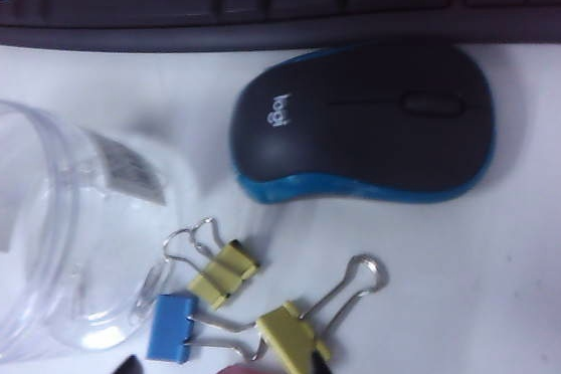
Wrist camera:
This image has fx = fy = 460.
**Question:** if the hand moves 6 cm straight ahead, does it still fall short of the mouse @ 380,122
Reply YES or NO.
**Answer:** YES

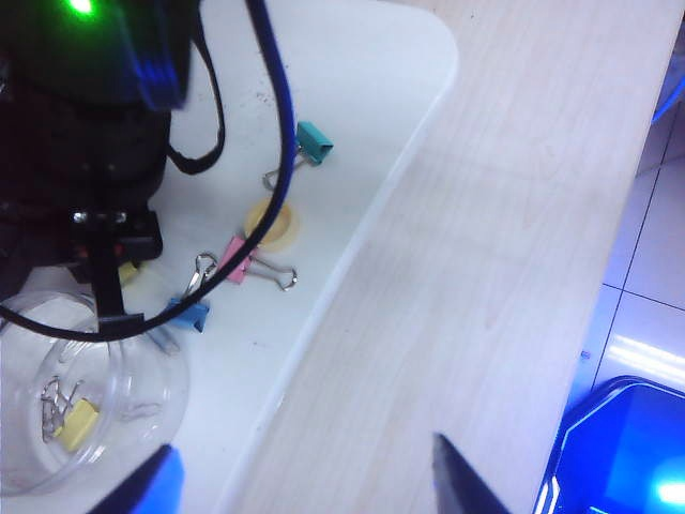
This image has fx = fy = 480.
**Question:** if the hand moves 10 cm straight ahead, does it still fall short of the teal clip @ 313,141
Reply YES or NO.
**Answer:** YES

